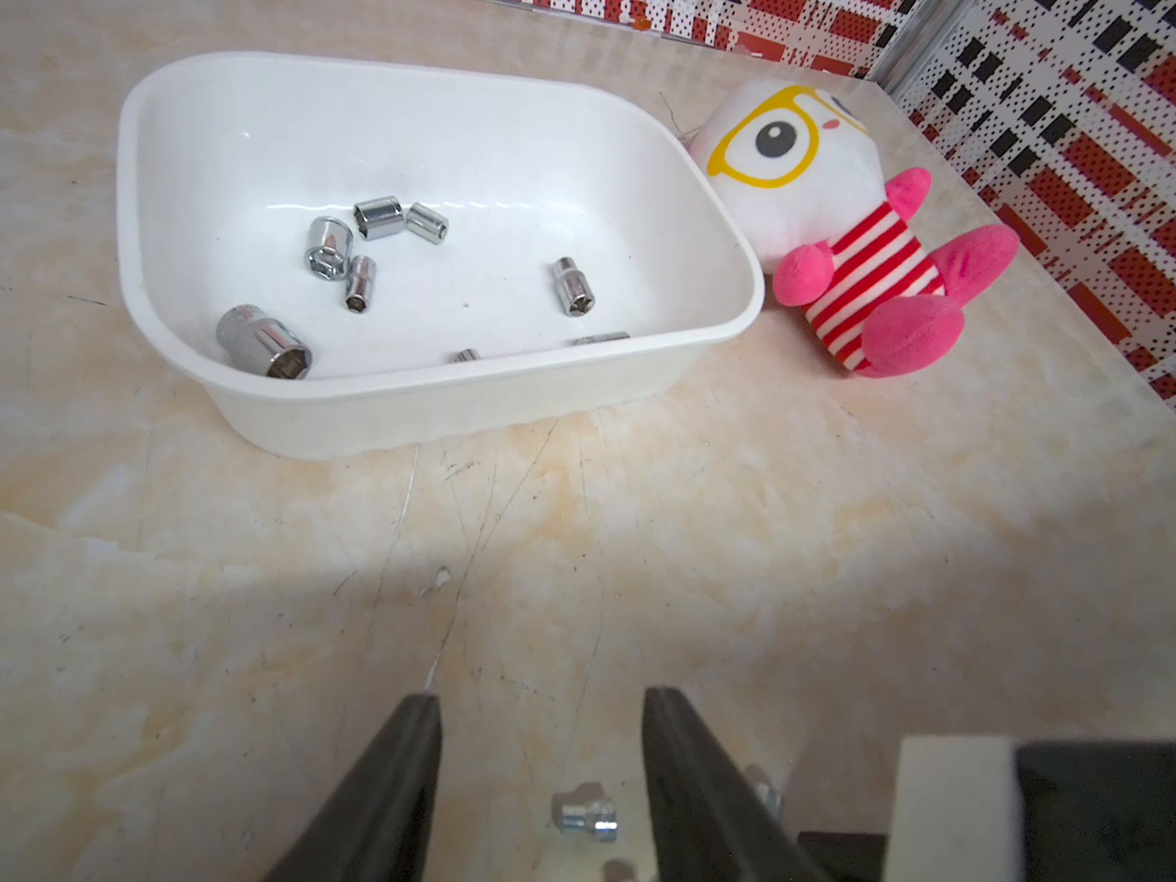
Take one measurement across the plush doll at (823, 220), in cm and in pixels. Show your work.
Actual size ≈ 17.8 cm
Opposite edges: (701, 128), (963, 325)
Size in the image = √((963 - 701)² + (325 - 128)²) = 328 px
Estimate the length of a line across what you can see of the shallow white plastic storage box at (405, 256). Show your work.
Actual size ≈ 24.4 cm
Opposite edges: (119, 256), (752, 256)
Size in the image = 752 - 119 = 633 px
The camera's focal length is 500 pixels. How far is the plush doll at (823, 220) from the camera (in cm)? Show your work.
Depth = focal length · actual size / size in the image = 500 · 17.8 / 328 = 27.1 cm
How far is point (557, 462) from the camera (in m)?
0.232
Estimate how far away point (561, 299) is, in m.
0.271
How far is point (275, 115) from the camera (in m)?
0.221
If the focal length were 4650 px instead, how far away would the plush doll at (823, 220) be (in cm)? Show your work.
Depth = focal length · actual size / size in the image = 4650 · 17.8 / 328 = 252.3 cm
